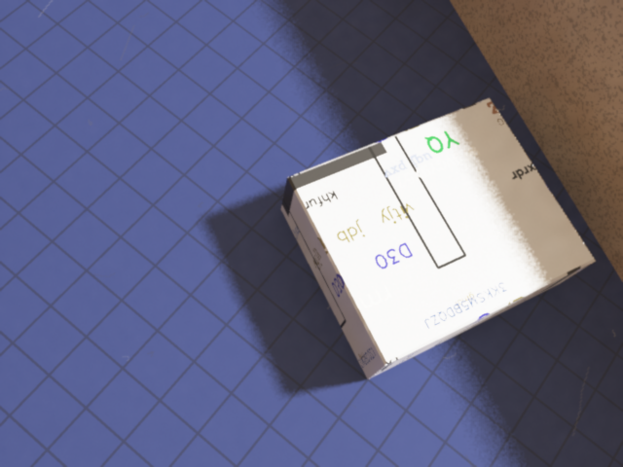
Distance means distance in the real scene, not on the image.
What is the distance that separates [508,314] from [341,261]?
71 mm

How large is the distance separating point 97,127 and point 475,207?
0.138m

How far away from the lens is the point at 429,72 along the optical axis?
0.882 feet

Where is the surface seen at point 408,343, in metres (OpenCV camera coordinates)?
(0.029, 0.033, 0.198)

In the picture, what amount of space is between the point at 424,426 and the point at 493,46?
153mm

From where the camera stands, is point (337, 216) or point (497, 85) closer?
point (337, 216)

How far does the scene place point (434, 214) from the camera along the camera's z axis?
0.704 feet

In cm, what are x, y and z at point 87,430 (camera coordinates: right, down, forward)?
(-6.9, 6.1, 20.4)

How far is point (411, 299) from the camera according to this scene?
203 millimetres

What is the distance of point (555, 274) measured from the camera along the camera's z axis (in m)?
0.212

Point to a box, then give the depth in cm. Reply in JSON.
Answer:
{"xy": [430, 233], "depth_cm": 21.2}

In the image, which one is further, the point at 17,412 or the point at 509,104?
the point at 509,104

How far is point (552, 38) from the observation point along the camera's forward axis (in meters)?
0.234

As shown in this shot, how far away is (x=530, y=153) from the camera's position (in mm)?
261

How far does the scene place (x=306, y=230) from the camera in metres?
0.218

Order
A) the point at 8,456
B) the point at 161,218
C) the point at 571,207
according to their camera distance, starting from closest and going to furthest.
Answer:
the point at 8,456, the point at 161,218, the point at 571,207

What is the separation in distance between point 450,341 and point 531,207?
0.053m

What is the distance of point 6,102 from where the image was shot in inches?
9.51
